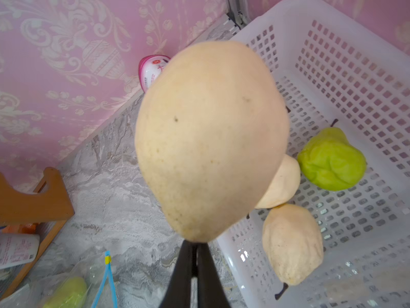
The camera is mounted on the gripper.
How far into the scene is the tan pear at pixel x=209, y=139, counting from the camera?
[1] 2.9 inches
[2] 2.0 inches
1
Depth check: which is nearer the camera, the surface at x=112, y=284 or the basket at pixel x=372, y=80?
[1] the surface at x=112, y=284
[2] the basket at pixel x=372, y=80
2
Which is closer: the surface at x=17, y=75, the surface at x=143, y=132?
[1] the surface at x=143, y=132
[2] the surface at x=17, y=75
1
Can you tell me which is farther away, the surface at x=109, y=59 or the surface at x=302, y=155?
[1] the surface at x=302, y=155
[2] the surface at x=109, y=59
2
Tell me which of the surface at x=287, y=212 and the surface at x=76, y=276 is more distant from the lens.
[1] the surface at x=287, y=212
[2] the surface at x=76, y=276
2
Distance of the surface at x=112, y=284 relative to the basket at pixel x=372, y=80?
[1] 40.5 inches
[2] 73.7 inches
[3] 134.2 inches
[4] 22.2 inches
4
